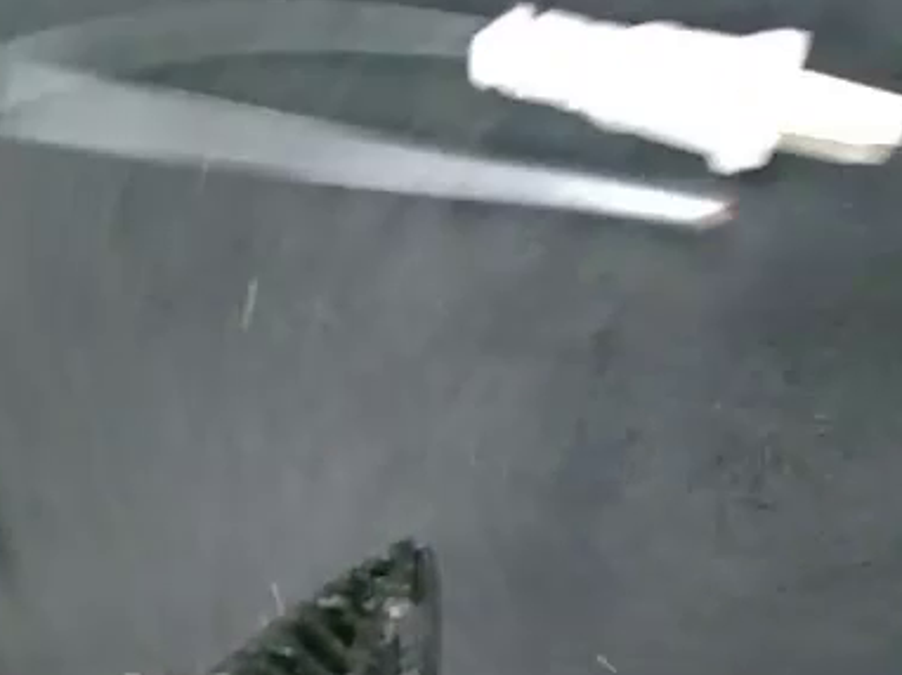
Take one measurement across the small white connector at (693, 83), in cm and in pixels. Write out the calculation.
Physical span ≈ 1.7 cm
Endpoints: (687, 151), (698, 28)
Span in pixels = √((698 - 687)² + (151 - 28)²) = 123 px
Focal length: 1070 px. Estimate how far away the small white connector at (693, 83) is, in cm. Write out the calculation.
Depth = focal length × physical span / span in pixels = 1070 × 1.7 / 123 = 14.8 cm
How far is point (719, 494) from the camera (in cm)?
18.7
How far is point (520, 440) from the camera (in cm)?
18.5
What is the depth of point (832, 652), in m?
0.204
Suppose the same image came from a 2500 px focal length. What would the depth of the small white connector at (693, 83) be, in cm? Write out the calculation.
Depth = focal length × physical span / span in pixels = 2500 × 1.7 / 123 = 34.6 cm
